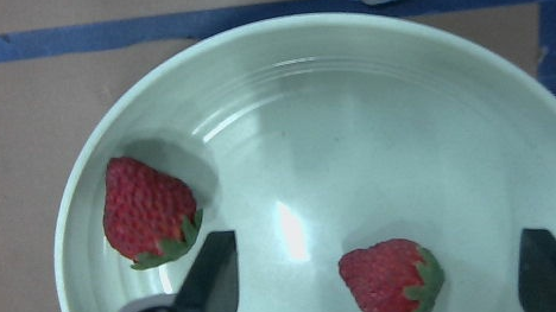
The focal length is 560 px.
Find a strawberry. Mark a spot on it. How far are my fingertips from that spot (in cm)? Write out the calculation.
Where the fingertips would meet: pixel (378, 252), depth ≈ 15.9 cm
Strawberry: pixel (151, 221), depth ≈ 18.6 cm
Ahead = object depth - fingertip depth = 18.6 - 15.9 = 2.7 cm
Right of the fingertips ≈ -7.4 cm
Down from the fingertips ≈ -0.4 cm
Distance = √(ahead² + right² + down²) = √(2.7² + (-7.4)² + (-0.4)²) = 7.9 cm
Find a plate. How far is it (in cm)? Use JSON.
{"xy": [324, 137], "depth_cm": 19.3}
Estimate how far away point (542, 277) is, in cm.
13.2
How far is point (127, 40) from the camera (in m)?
0.191
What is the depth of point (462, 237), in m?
0.202
